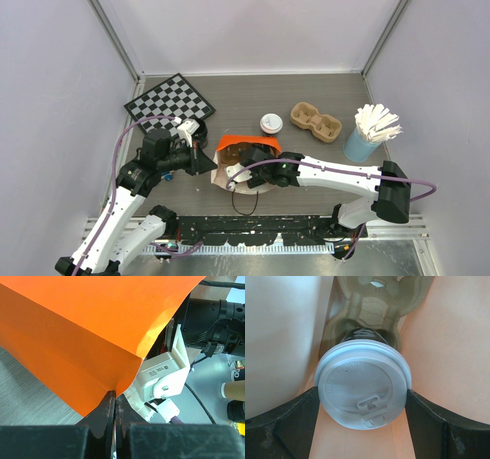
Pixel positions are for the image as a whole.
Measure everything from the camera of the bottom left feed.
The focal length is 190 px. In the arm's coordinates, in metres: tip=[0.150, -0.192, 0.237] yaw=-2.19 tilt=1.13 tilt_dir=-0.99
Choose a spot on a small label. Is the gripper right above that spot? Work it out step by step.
Small label: at (159, 369)
Going straight down, the gripper lands at: (38, 394)
Offset right in the picture ≈ 0.041 m
Offset up in the picture ≈ 0.022 m
Picture right, in the arm's axes = (cos(yaw), sin(yaw)) = (cos(-2.19), sin(-2.19)) = (-0.580, -0.814)
Picture up, in the arm's axes = (-sin(yaw), cos(yaw)) = (0.814, -0.580)
Move = offset right × picture right + offset up × picture up = 0.041 × (-0.580, -0.814) + 0.022 × (0.814, -0.580) = (-0.006, -0.046) m
Goal = tip + move = (0.150, -0.192) + (-0.006, -0.046) = (0.144, -0.238) m
Length of the move = √((-0.006)² + (-0.046)²) = 0.046 m
Lined up (within 0.02 m)? 0.046 ≥ 0.02, so no
